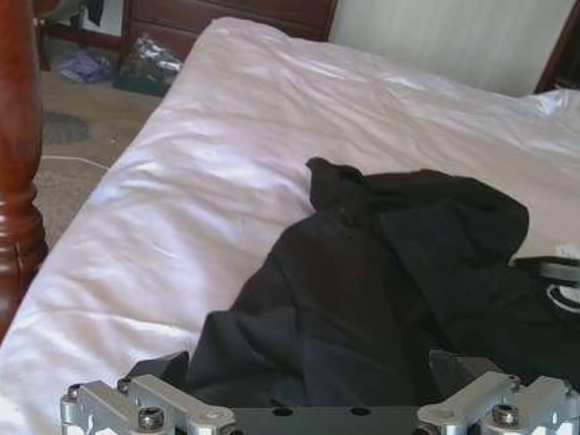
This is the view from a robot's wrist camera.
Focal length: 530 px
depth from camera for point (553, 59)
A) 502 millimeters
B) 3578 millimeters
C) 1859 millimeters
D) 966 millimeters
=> B
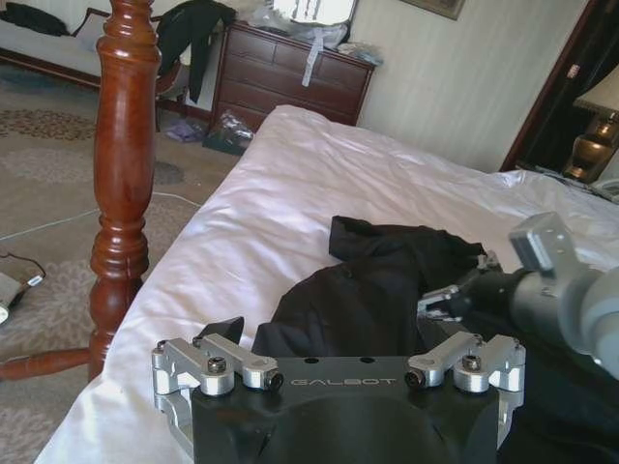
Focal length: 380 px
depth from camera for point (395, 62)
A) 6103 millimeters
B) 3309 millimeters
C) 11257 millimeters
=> B
